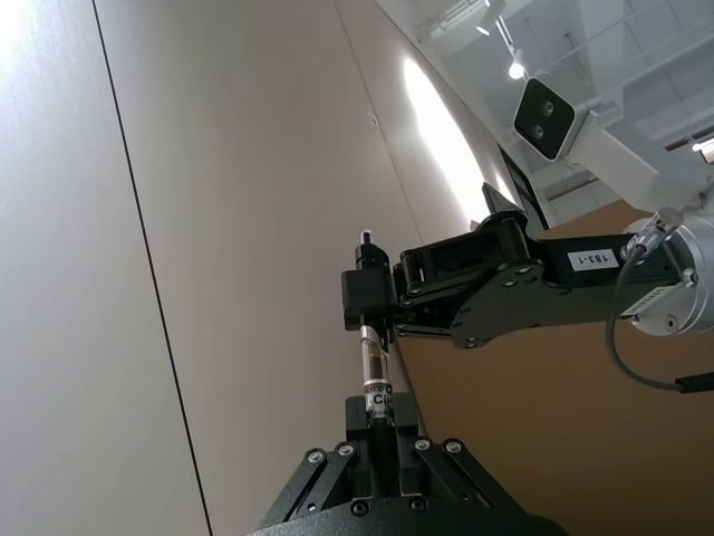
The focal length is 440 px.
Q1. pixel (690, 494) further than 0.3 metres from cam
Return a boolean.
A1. true

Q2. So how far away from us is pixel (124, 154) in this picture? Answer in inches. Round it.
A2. 18 inches

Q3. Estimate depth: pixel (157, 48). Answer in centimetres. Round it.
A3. 55 centimetres

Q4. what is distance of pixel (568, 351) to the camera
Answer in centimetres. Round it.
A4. 67 centimetres

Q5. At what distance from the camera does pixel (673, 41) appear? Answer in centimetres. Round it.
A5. 347 centimetres

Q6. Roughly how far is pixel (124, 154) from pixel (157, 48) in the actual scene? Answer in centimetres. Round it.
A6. 19 centimetres

